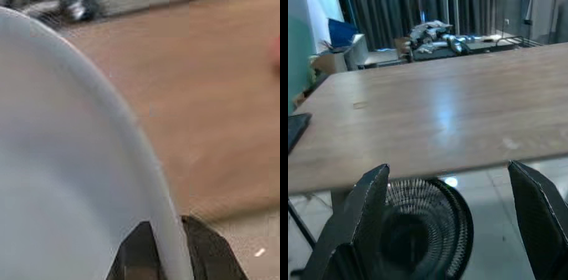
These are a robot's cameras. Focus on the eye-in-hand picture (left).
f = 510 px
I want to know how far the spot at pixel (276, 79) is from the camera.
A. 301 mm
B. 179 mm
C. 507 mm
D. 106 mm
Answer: C.
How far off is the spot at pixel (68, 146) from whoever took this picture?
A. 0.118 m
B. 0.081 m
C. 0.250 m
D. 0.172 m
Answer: A.
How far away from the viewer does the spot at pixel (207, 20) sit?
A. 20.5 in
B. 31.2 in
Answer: B.
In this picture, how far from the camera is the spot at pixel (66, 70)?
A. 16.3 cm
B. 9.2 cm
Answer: B.
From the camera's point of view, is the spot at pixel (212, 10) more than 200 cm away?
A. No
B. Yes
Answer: A.
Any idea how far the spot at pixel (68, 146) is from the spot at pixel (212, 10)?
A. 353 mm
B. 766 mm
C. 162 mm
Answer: B.
